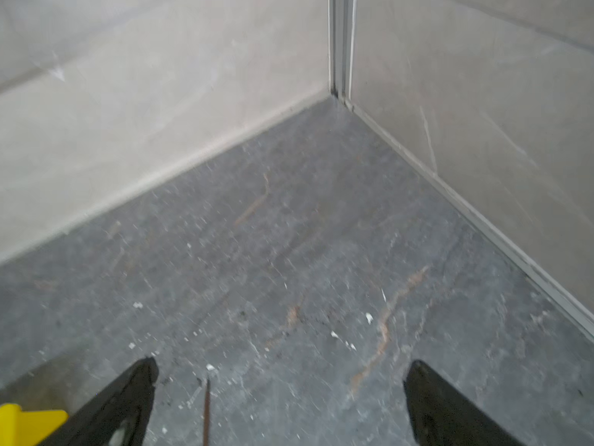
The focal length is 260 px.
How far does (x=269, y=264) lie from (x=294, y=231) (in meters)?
0.06

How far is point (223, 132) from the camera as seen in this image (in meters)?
0.52

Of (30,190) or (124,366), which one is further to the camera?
(30,190)

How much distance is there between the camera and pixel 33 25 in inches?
12.28

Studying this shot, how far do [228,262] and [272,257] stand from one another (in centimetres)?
7.0

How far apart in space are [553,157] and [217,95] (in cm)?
49.1

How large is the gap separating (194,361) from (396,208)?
353 millimetres

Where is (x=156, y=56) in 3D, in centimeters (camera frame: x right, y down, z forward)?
(-22.5, -24.8, 39.7)

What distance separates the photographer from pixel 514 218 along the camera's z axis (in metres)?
0.37

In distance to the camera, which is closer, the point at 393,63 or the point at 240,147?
the point at 393,63

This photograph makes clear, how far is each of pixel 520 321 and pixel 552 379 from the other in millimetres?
54

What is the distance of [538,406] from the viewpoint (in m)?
0.27

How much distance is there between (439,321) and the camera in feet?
1.05

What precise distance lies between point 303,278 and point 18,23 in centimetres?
48.0

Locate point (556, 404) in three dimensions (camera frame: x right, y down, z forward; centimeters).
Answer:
(25.9, 16.9, 27.1)

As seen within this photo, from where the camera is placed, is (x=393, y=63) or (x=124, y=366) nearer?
(x=124, y=366)

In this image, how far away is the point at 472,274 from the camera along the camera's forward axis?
1.127 ft

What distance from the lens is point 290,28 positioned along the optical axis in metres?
0.46

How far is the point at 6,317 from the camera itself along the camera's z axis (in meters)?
0.40

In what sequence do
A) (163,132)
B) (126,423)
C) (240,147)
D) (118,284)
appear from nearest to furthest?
(126,423) < (118,284) < (163,132) < (240,147)

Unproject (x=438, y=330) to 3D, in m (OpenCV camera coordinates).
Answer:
(0.168, 0.120, 0.316)

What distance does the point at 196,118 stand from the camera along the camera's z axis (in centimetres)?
48.0

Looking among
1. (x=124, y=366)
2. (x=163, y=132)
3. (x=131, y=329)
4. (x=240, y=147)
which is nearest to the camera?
(x=124, y=366)
